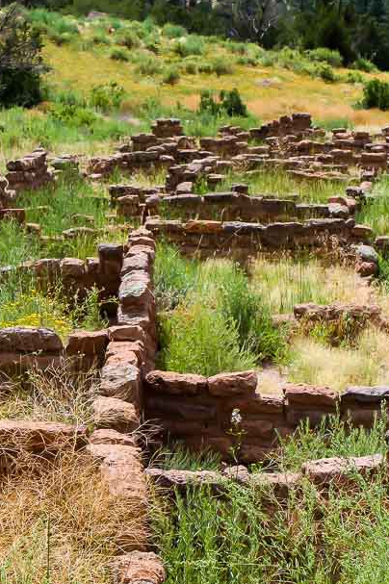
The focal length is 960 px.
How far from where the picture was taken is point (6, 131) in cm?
1981

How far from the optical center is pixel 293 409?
6.81 metres

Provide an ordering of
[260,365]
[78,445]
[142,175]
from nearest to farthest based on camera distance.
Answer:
[78,445] < [260,365] < [142,175]

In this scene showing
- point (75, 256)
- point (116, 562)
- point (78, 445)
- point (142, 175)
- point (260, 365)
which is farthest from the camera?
point (142, 175)

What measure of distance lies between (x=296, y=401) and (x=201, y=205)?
8265 mm

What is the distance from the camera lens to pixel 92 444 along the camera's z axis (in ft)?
18.6

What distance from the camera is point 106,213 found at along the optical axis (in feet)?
47.7

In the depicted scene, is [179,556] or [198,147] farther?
[198,147]

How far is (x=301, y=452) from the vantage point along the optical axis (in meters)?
6.05

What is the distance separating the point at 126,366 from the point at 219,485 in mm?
1468

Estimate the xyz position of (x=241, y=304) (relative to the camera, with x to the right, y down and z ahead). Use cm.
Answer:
(46, 12, 935)

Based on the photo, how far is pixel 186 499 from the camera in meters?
5.45

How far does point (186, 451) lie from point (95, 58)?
3147 cm

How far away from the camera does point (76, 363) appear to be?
7684mm

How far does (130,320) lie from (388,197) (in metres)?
8.63

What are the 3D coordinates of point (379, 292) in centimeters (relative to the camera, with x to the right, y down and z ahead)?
(213, 0, 1103)

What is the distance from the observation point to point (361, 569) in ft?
12.1

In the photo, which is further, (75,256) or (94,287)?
(75,256)

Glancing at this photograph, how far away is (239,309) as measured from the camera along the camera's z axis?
9.32m

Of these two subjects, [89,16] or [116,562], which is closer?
[116,562]

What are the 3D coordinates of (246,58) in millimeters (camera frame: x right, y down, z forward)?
(2223, -9915, 40578)

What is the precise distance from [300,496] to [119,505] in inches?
41.6

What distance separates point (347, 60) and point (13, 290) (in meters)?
41.1
